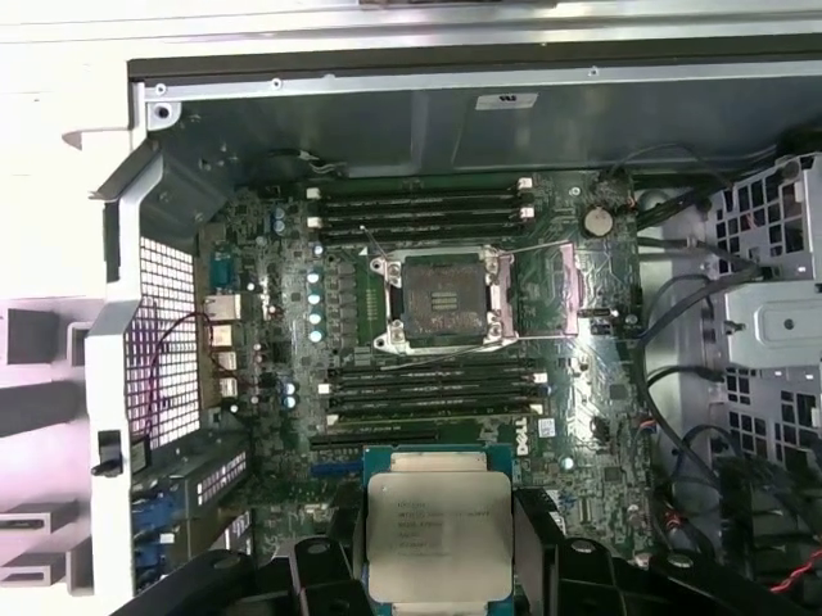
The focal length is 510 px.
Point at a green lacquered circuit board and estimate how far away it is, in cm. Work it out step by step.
Location: (321, 394)
Edge pixels: (235, 379), (626, 362)
Apparent span = √((626 − 235)² + (379 − 362)²) = 391 px
True span ≈ 28.0 cm
Depth = focal length × true span ÷ apparent span = 510 × 28.0 ÷ 391 = 36.5 cm
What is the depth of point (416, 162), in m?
0.343
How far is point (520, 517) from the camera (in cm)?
13.5
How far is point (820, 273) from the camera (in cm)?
28.8
